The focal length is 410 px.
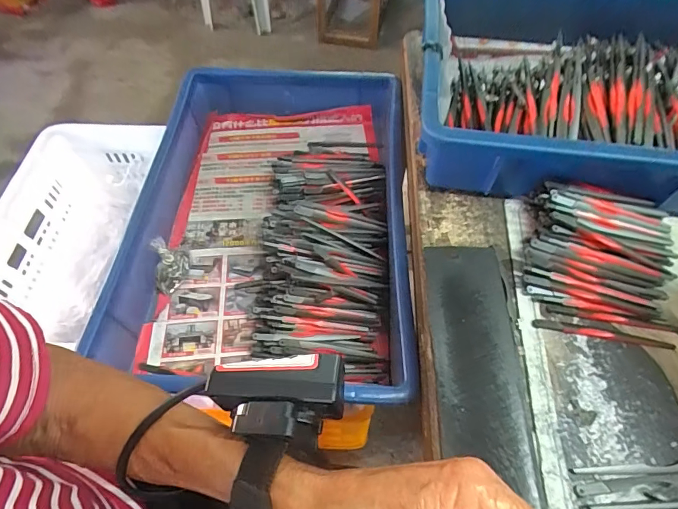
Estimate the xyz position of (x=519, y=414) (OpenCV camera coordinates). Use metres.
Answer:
(0.119, 0.105, 0.273)

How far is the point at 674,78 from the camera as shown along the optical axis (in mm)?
343

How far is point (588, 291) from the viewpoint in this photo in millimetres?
322

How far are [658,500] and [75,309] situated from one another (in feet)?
2.110

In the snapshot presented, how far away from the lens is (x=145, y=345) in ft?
1.378

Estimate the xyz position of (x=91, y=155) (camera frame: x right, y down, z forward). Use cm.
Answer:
(-36.8, -14.7, 61.6)

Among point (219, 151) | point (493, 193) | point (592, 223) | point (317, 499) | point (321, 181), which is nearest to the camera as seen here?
point (317, 499)

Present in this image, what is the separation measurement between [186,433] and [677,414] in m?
0.321

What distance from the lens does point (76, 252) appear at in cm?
59.7

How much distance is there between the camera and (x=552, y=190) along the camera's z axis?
1.117 feet

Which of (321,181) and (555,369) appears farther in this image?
(321,181)

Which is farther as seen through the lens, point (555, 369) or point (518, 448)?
point (555, 369)

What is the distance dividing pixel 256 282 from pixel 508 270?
0.258 meters

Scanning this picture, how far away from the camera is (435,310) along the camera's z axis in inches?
12.59

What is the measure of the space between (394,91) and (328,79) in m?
0.085

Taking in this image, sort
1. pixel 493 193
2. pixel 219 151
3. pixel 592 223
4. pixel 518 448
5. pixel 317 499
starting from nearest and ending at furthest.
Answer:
pixel 317 499
pixel 518 448
pixel 592 223
pixel 493 193
pixel 219 151

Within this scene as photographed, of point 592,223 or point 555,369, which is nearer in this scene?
point 555,369

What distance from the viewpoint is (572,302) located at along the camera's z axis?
1.055 feet

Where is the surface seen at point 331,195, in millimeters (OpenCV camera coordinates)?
(-9, -68, 475)

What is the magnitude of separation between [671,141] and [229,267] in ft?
1.393

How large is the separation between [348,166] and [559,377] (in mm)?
324

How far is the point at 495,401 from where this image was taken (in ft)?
0.903

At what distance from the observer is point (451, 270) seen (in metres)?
0.329
